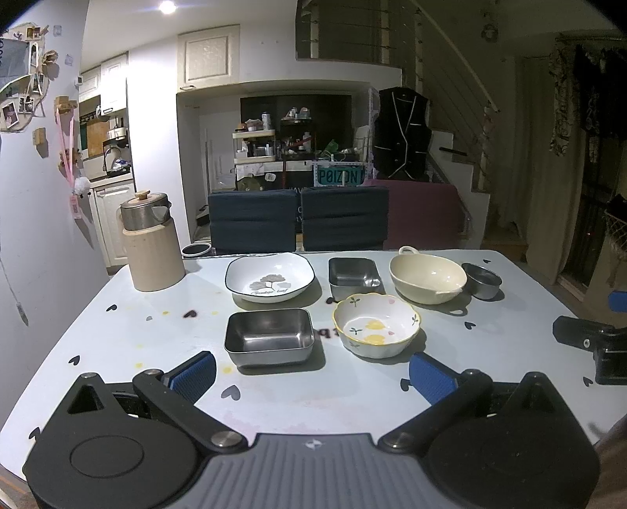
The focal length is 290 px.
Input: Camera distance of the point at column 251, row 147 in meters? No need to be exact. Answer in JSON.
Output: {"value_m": 2.0}
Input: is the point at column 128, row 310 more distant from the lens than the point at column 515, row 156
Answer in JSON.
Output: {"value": false}
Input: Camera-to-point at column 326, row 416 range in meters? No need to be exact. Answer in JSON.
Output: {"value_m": 0.3}
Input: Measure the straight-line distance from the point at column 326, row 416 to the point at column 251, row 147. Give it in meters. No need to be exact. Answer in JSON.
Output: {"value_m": 2.1}
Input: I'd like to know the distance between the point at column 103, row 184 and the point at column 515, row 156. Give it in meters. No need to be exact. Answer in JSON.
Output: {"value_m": 3.6}
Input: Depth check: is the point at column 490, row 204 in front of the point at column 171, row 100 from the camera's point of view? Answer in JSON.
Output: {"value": false}
